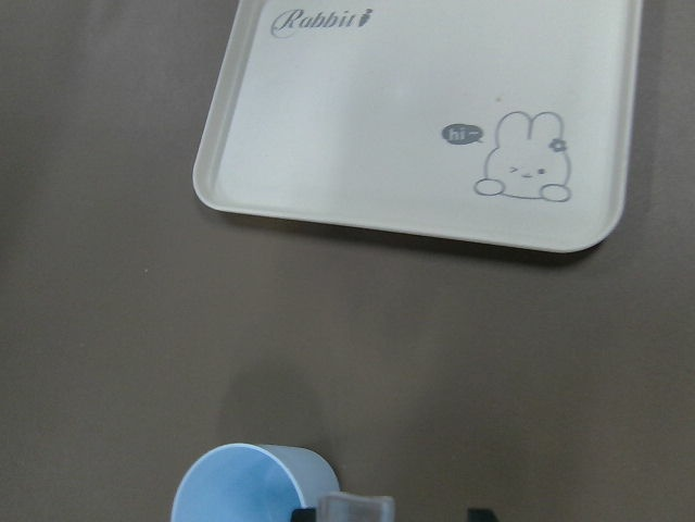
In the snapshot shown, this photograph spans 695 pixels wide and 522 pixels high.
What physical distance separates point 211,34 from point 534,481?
43.0 centimetres

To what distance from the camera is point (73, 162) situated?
0.458 metres

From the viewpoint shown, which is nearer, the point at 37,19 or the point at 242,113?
the point at 242,113

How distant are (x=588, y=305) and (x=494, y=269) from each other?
0.059 metres

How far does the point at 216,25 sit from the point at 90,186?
0.595 ft

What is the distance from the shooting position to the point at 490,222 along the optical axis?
1.087 ft

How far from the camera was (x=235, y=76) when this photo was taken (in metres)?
0.422

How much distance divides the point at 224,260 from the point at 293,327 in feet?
0.262

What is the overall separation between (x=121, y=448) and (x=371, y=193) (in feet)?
0.867

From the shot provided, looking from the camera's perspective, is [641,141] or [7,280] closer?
[641,141]

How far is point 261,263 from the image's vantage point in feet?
1.233

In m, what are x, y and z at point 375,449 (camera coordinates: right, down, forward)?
(0.017, 0.121, 0.319)

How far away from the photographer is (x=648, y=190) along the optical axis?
309 mm

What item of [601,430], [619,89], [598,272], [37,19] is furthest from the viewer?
[37,19]

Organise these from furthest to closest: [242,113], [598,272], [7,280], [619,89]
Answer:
[7,280]
[242,113]
[619,89]
[598,272]

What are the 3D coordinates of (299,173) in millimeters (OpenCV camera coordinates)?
(-38, -66, 384)

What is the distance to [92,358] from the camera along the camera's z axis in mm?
399

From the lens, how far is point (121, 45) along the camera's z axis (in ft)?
1.565

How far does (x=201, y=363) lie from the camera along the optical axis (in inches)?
14.58

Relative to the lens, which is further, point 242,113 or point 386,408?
point 242,113

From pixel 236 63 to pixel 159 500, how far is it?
1.130ft

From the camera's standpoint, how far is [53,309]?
423 mm

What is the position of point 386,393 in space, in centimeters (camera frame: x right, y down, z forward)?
(2.4, 8.7, 32.6)
